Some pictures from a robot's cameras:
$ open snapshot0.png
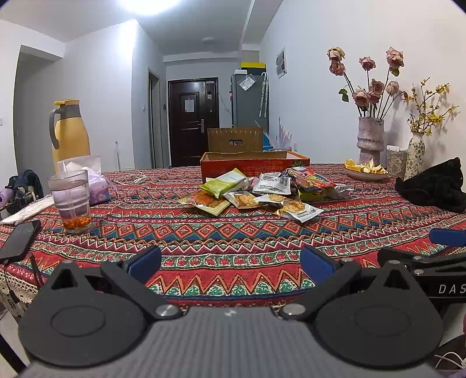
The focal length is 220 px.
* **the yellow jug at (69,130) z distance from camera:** 20 inches.
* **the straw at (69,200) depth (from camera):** 12 inches.
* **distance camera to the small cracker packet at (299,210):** 15 inches.
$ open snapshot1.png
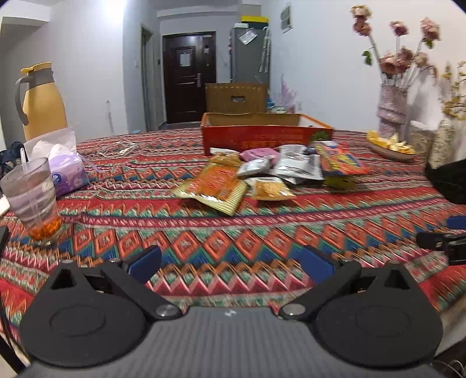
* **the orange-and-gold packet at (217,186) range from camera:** 13 inches.
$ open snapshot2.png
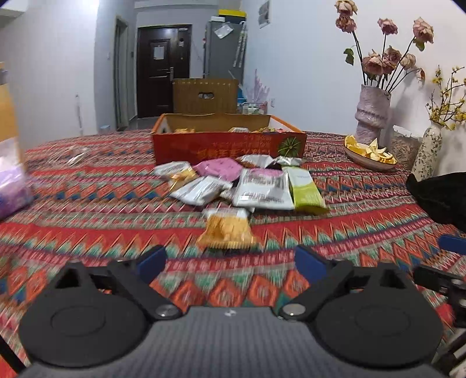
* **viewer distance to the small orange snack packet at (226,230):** 10 inches.
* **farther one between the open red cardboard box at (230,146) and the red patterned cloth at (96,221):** The open red cardboard box.
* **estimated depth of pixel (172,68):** 156 inches.
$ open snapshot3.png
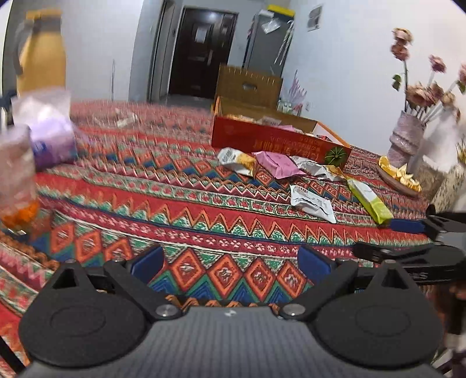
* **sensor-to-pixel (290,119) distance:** 25 inches.
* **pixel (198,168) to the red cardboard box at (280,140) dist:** 7 inches.
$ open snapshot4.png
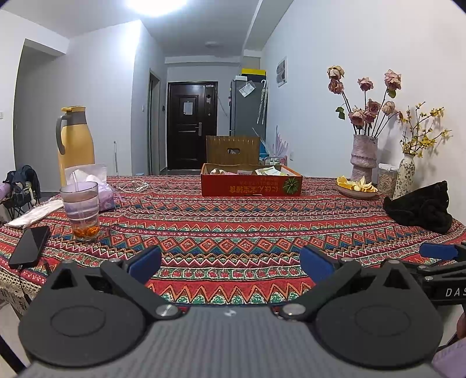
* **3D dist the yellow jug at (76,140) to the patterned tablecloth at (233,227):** 22 inches.
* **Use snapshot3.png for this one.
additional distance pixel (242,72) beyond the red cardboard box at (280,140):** 29 inches.
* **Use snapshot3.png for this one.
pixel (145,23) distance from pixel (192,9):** 81 inches.
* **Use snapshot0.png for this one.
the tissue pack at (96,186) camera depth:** 18 inches.
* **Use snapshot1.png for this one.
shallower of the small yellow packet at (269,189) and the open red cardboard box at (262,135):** The small yellow packet.
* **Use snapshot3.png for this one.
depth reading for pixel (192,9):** 129 inches.
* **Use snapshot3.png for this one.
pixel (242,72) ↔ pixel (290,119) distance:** 29 inches.
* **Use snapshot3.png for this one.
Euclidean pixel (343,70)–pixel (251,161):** 58 inches.
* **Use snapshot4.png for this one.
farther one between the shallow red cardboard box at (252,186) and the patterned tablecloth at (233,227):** The shallow red cardboard box.
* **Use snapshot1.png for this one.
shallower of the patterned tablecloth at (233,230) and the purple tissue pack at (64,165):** The patterned tablecloth.
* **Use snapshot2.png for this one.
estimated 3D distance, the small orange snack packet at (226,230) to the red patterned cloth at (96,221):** 7 inches.
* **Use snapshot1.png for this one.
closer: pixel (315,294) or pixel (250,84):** Pixel (315,294).
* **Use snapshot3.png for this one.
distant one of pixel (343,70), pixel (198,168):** Pixel (343,70).
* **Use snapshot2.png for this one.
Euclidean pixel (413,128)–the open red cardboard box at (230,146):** 27 inches.
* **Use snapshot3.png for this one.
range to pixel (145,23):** 81 inches.
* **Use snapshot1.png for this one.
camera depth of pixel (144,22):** 103 inches.
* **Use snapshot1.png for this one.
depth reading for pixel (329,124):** 56 inches.
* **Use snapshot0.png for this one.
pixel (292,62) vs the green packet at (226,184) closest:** The green packet at (226,184).
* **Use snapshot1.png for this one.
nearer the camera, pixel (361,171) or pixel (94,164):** Pixel (361,171).
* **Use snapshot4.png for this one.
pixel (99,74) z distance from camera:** 94 inches.
